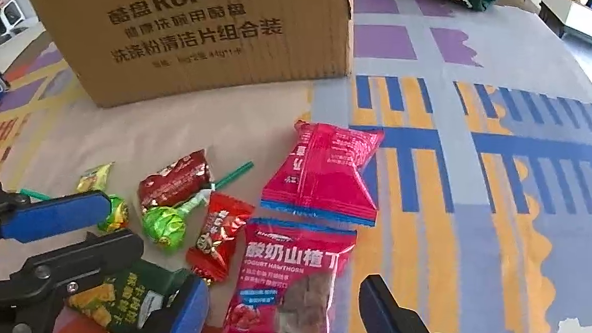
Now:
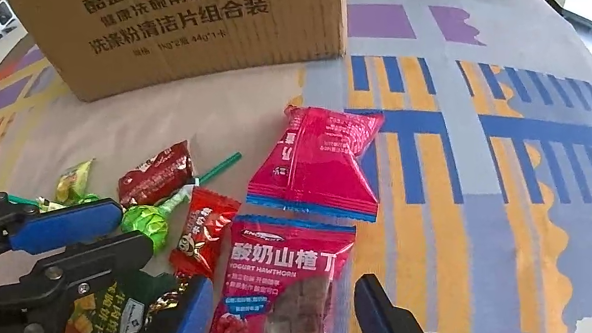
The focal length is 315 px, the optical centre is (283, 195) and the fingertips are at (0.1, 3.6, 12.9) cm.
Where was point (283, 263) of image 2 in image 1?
[292, 261]
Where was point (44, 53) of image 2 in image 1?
[64, 59]
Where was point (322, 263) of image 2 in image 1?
[326, 261]
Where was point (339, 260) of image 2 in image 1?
[341, 259]
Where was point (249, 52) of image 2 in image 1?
[262, 69]
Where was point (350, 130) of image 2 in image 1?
[354, 145]
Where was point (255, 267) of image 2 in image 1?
[267, 264]
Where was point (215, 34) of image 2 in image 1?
[231, 51]
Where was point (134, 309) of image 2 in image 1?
[153, 301]
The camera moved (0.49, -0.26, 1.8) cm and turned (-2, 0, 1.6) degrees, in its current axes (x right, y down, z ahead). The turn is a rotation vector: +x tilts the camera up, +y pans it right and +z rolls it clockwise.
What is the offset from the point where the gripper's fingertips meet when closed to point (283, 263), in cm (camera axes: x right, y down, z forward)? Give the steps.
Match in image 1: (292, 261)
Lens distortion: small
Corrected for the turn = (292, 261) rotated by (2, 0, -1.6) degrees = (294, 249)
Disparity in y = 249 - 263 = -14 px
Pixels from centre = 249 - 195 = 54 px
Depth = (focal length * move down - pixels from centre * move ahead) / disparity = (315 * (-0.26) - 54 * 1.8) / (-14) = (-81.9 - 97.2) / (-14) = -179.1 / (-14) = 12.8 cm
Right of the camera = (x - centre x) * depth / focal length = (283 - 283) * 12.8 / 315 = 0.0 cm
Down from the camera = (y - centre y) * depth / focal length = (263 - 195) * 12.8 / 315 = 2.8 cm
From the fingertips = (right, down, depth) - fingertips = (0.0, 2.8, 12.8) - (0.1, 3.6, 12.9) = (-0.1, -0.8, -0.1) cm
Between the fingers? yes
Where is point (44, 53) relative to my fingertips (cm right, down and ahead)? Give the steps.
Match in image 1: (64, 59)
Lens distortion: too large to triangulate
Estimated depth ~ 17.9 cm
Right of the camera ~ -19.2 cm
Down from the camera ~ -11.4 cm
From the fingertips = (right, down, depth) - fingertips = (-19.2, -11.4, 17.9) - (0.1, 3.6, 12.9) = (-19.3, -15.0, 5.0) cm
Between the fingers? no
